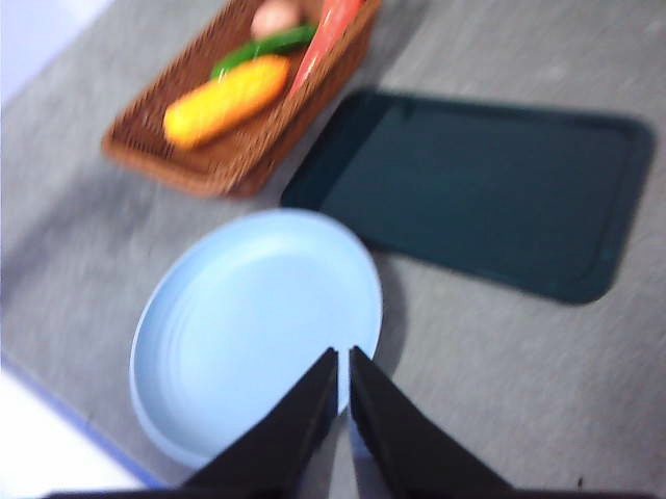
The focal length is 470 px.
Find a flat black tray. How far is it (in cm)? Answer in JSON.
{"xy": [489, 186], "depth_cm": 35.5}
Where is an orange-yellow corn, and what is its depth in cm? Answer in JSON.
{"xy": [226, 100], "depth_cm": 45.0}
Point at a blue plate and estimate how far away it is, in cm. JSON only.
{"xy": [255, 323], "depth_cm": 36.9}
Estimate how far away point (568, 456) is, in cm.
25.6
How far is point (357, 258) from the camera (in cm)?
34.5
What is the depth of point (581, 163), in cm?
34.0
